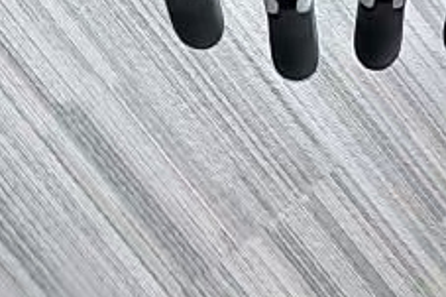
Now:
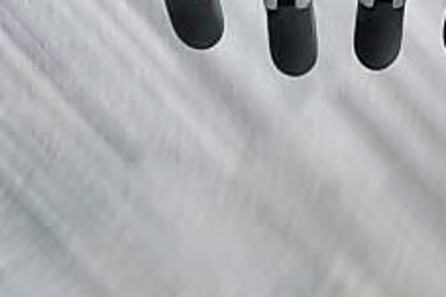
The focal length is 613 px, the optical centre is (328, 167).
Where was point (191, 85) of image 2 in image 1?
[136, 232]
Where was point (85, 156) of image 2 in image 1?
out of view
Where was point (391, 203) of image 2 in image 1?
out of view
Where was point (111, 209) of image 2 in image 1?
out of view
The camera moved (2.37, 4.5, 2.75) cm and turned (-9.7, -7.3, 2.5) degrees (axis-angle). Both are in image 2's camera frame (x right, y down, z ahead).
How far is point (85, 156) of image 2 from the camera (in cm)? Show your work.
Match in image 1: out of view, so can't triangulate
Depth ≈ 55.2 cm
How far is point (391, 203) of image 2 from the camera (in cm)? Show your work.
Match in image 1: out of view, so can't triangulate
Depth ≈ 65.3 cm
